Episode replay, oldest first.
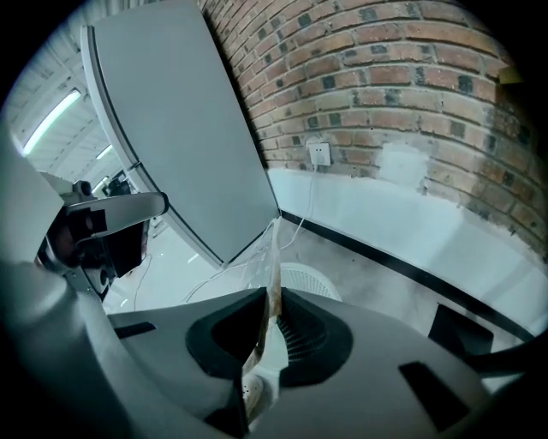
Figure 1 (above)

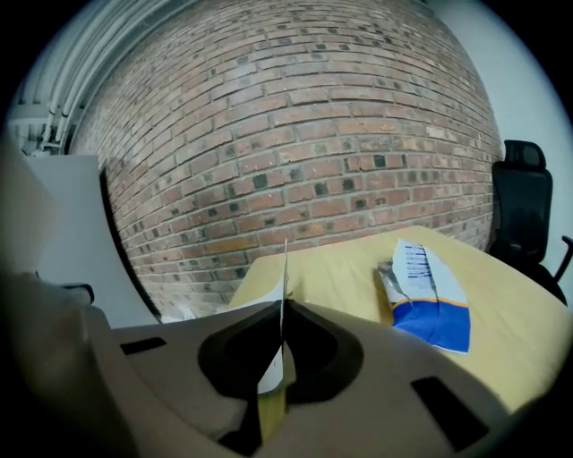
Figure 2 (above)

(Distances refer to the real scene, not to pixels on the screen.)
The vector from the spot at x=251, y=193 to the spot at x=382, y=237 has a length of 44.3 cm.
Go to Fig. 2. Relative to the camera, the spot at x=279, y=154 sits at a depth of 36.1 cm.
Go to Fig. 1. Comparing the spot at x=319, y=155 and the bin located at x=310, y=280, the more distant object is the spot at x=319, y=155.
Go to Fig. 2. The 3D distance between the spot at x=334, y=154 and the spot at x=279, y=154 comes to 16.1 cm.
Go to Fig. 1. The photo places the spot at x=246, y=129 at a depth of 54.2 cm.
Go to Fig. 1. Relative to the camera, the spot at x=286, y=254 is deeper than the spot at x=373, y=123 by 44.0 cm.
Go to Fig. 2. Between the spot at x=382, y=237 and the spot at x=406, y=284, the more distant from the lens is the spot at x=382, y=237.
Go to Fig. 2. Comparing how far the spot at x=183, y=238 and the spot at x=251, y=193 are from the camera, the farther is the spot at x=183, y=238.
